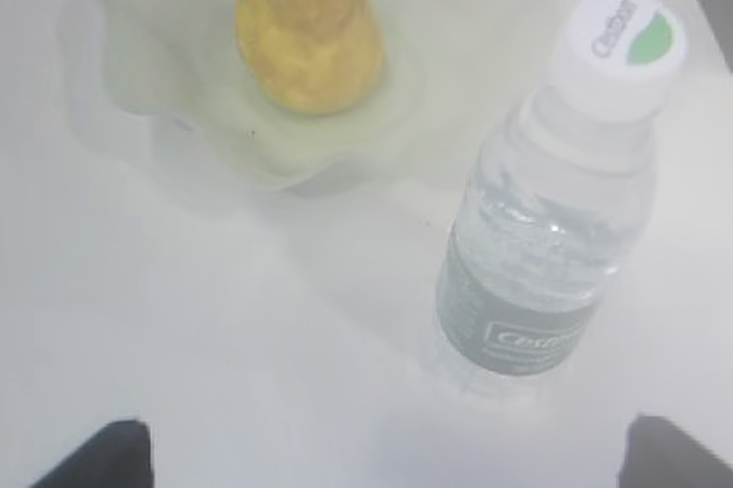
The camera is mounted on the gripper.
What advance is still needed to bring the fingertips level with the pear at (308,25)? 283 millimeters ahead.
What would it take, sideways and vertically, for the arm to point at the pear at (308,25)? Shift it 31 millimeters to the left and 31 millimeters up.
